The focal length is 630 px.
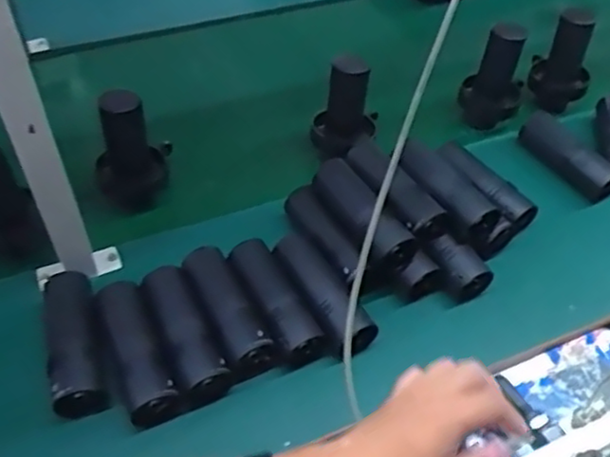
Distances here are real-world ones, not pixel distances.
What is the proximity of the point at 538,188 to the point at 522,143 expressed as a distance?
92 millimetres

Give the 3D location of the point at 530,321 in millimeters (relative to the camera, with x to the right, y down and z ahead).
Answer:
(281, 116, 789)

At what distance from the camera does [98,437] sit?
0.683 metres

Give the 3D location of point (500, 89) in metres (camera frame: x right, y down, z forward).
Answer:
(0.317, -0.225, 1.028)

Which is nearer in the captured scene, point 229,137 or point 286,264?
point 286,264

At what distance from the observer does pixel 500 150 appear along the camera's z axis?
0.998 metres

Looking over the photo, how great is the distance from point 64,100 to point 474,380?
1.222 m

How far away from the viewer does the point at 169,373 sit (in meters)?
0.671

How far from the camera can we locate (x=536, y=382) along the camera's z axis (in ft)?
2.462

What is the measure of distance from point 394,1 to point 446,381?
105.6cm

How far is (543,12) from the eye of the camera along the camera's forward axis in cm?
153.2

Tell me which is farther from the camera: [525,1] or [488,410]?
[525,1]

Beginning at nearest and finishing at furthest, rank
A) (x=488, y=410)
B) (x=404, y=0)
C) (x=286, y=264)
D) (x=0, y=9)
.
1. (x=488, y=410)
2. (x=0, y=9)
3. (x=286, y=264)
4. (x=404, y=0)

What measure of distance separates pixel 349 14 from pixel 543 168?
59.3 centimetres

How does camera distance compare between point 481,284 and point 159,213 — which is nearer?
point 481,284

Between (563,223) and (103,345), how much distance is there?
2.115 feet

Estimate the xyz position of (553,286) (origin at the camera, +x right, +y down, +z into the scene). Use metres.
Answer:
(0.323, 0.076, 0.824)

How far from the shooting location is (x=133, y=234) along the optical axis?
0.872m

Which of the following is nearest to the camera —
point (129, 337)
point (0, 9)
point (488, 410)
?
point (488, 410)

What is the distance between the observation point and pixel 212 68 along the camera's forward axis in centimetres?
134.4

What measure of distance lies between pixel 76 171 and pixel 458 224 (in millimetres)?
522

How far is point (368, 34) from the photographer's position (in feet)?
4.540

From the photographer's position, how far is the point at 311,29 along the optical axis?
1347mm
